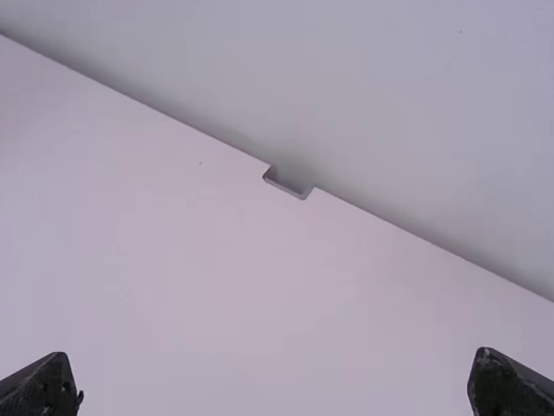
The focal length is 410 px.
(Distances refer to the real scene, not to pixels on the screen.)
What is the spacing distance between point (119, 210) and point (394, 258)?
1.072 ft

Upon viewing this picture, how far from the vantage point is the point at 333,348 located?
39.5cm

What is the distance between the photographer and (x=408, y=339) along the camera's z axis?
0.413 meters

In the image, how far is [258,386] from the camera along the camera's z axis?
14.20 inches

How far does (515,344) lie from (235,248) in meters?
0.318

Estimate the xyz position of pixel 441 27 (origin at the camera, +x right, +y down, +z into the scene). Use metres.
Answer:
(0.153, -0.167, 0.383)

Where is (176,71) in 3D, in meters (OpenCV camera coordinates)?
(-0.140, -0.188, 0.566)

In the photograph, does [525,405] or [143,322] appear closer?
[525,405]

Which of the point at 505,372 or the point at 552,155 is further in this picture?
the point at 552,155

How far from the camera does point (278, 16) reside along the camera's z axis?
1.476 feet

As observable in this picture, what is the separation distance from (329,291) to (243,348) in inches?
4.47

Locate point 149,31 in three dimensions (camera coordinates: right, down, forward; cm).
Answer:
(-17.1, -23.6, 54.7)

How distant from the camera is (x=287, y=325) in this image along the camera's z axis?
0.404 metres

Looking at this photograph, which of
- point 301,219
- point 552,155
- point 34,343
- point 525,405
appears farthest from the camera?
point 301,219

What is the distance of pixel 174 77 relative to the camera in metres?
0.573

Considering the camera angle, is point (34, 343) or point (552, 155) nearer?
point (34, 343)

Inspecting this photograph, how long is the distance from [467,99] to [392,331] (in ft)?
0.808

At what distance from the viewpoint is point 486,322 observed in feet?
1.445

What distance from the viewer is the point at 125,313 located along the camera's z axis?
38.7cm

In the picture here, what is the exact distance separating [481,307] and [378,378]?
0.158 meters

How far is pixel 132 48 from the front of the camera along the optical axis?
0.578m

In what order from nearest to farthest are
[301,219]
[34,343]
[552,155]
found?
[34,343] < [552,155] < [301,219]

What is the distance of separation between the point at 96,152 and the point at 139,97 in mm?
151
